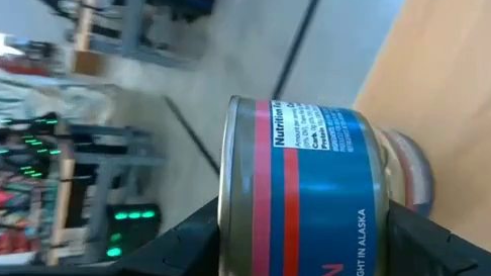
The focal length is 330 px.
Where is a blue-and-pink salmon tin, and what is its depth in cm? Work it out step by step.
Pixel: (304, 216)
Edge pixels: (218, 211), (386, 220)
Apparent size = √((386 - 218)² + (220 - 211)²) = 168 px
True size ≈ 4.3 cm
Distance = focal length · true size / apparent size = 330 · 4.3 / 168 = 8.4 cm
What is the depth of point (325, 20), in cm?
150.2
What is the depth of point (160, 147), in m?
3.036
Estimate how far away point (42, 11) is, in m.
3.127
